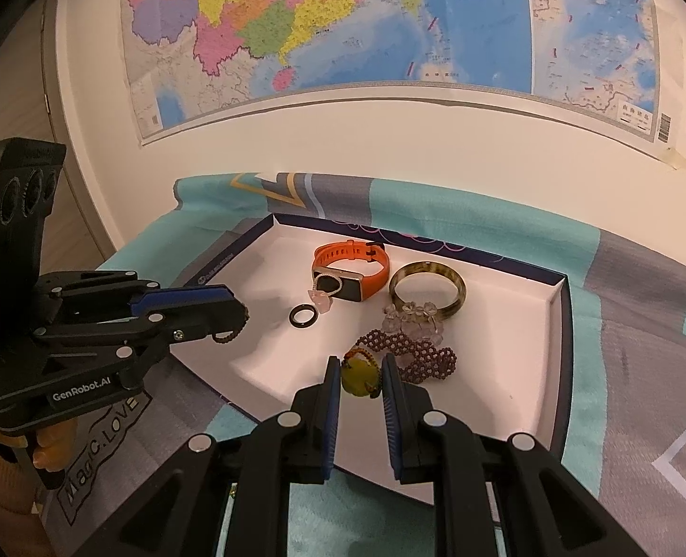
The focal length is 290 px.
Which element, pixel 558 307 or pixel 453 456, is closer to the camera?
pixel 453 456

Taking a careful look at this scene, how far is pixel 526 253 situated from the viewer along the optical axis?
0.253 m

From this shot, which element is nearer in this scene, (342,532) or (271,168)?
(342,532)

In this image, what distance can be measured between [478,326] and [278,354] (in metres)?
0.150

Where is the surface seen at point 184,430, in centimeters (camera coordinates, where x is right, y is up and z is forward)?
(-11.5, -10.5, 16.2)

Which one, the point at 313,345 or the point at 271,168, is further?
the point at 271,168

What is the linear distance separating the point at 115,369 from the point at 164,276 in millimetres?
273

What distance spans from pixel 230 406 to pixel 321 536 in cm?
10.7

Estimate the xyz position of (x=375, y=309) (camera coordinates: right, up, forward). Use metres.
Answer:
(0.026, -0.024, 0.224)

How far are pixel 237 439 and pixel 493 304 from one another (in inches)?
8.10

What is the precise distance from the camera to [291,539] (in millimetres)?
106

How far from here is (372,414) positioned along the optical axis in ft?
0.528

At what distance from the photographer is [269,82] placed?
0.307 meters

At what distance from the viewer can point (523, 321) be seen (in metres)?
0.192

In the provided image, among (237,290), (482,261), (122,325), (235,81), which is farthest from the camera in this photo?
(235,81)

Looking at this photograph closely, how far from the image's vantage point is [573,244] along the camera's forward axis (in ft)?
0.718

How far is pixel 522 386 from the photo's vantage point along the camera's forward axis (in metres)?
0.154

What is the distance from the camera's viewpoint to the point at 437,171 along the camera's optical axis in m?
0.282

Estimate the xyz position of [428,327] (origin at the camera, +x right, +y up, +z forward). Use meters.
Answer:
(0.058, -0.033, 0.188)

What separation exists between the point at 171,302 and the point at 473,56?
0.991 feet

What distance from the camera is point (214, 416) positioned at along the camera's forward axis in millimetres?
171

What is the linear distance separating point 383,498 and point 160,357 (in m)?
0.131

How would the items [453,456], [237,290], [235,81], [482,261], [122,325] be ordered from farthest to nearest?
[235,81] > [237,290] > [482,261] > [122,325] > [453,456]
